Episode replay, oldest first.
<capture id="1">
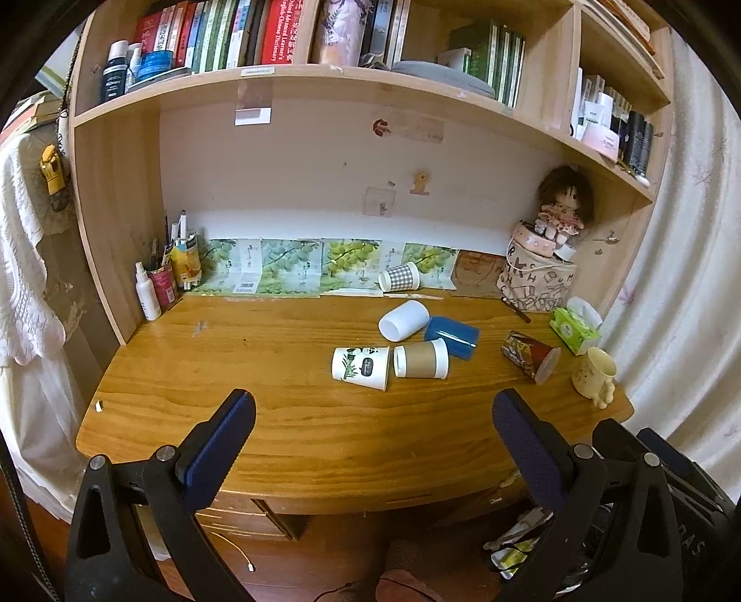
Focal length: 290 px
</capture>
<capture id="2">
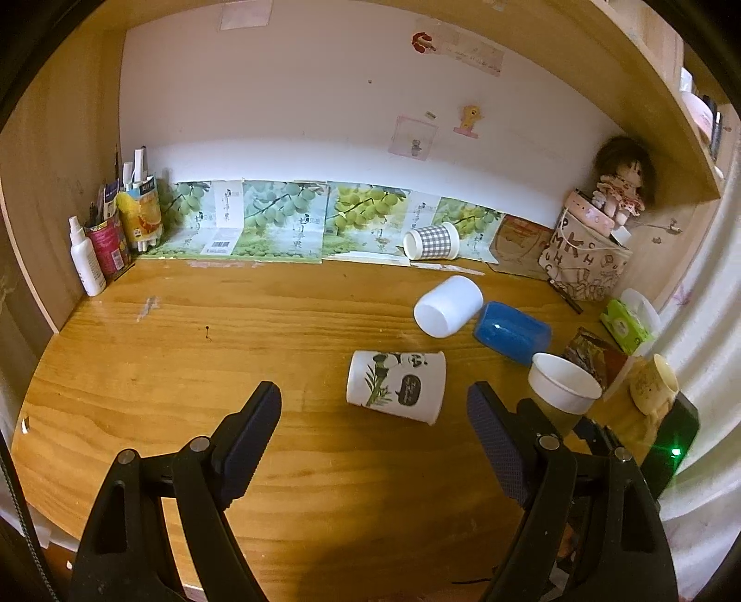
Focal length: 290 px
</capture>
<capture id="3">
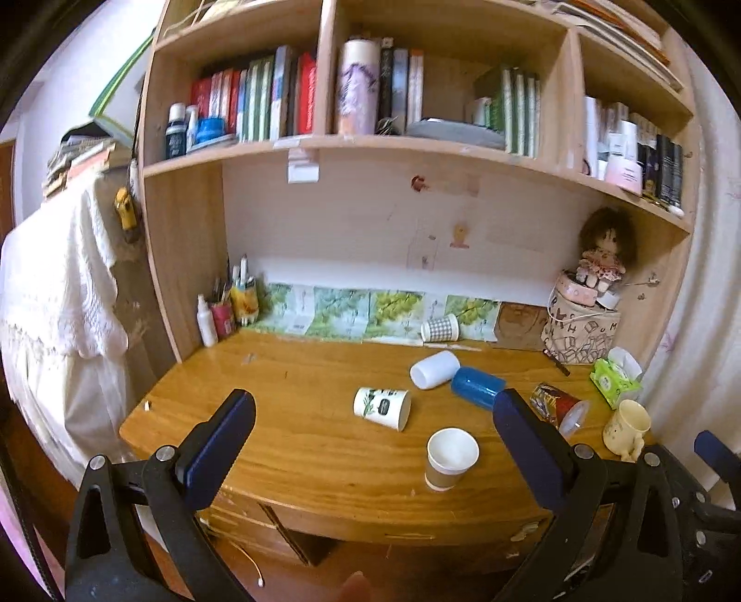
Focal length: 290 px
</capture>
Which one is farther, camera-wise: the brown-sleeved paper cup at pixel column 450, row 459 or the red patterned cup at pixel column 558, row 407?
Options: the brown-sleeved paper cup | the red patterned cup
the red patterned cup
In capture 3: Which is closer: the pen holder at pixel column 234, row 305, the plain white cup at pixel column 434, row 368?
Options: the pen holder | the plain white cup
the plain white cup
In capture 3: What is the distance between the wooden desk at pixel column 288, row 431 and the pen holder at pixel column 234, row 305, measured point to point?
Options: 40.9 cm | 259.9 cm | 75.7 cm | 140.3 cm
40.9 cm
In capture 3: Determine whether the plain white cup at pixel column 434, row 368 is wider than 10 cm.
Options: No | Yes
No
